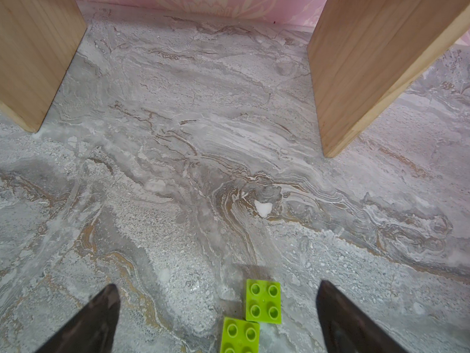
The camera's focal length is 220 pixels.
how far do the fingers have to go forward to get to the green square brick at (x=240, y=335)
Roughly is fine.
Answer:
Roughly 2 in.
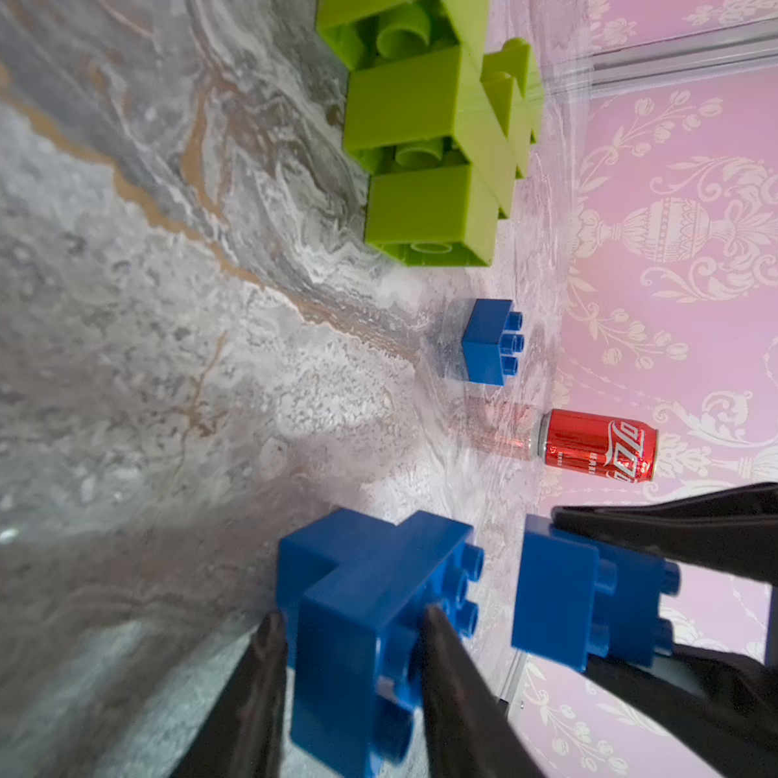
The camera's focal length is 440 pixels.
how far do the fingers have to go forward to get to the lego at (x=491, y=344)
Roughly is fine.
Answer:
Roughly 6 in.
